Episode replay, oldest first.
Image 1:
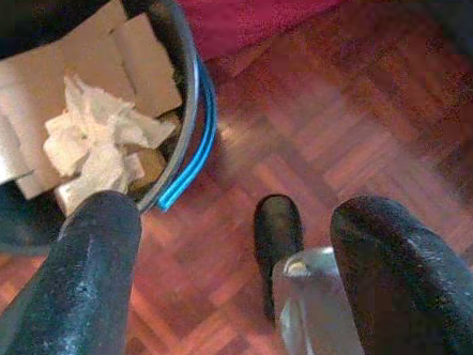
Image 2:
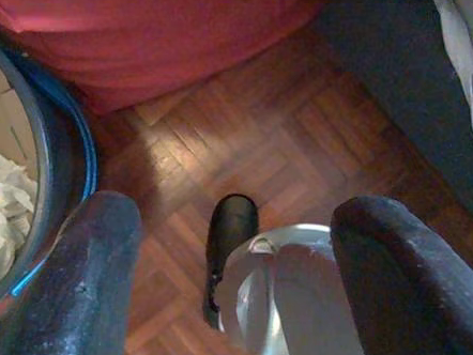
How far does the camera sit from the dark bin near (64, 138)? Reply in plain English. From the viewpoint of this photo, the dark bin near (64, 138) is 393mm away.
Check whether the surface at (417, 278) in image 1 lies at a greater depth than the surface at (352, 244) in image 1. Nope
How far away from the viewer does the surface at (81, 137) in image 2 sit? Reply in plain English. The distance from the camera to the surface at (81, 137) in image 2 is 438mm.
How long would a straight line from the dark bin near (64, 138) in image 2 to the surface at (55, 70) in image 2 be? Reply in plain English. Taking depth into account, the dark bin near (64, 138) in image 2 and the surface at (55, 70) in image 2 are 103mm apart.
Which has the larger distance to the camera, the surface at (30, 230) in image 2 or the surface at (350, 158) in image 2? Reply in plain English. Of the two, the surface at (30, 230) in image 2 and the surface at (350, 158) in image 2, the farther is the surface at (350, 158) in image 2.
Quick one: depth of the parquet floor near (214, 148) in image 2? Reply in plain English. From the lens, the parquet floor near (214, 148) in image 2 is about 640mm away.
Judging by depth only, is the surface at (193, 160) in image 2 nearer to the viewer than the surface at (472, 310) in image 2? Nope
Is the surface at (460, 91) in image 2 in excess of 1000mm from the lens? Nope
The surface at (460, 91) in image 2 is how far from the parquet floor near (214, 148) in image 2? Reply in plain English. The distance from the parquet floor near (214, 148) in image 2 to the surface at (460, 91) in image 2 is 330mm.
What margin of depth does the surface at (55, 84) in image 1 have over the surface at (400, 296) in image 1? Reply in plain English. The surface at (55, 84) in image 1 sits deeper in the scene than the surface at (400, 296) in image 1, by 428mm.
